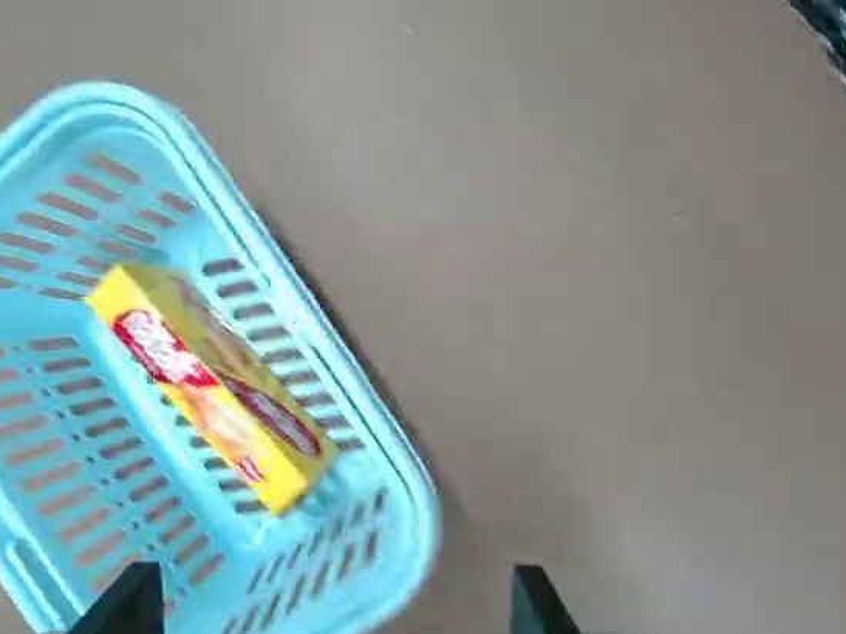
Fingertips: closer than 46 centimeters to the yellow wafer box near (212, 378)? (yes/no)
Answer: Yes
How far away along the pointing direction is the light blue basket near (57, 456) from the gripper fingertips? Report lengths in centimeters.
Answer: About 24.3 centimeters
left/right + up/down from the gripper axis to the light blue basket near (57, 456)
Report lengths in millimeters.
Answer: 209 millimeters left and 33 millimeters down
